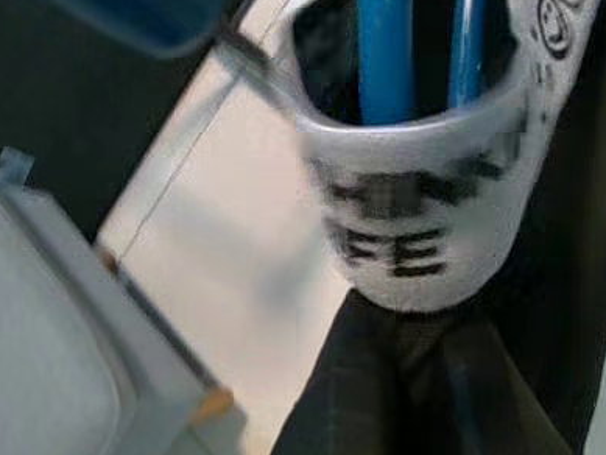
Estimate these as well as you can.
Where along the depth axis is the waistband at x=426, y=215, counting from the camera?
Estimated at 6.9 centimetres.
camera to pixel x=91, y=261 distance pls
88.5 centimetres, roughly.
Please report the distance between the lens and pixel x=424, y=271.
Maybe 7.3 centimetres.
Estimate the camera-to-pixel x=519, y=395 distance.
Somewhere near 6.5 centimetres.
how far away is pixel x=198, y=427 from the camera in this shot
About 94.3 centimetres from the camera.
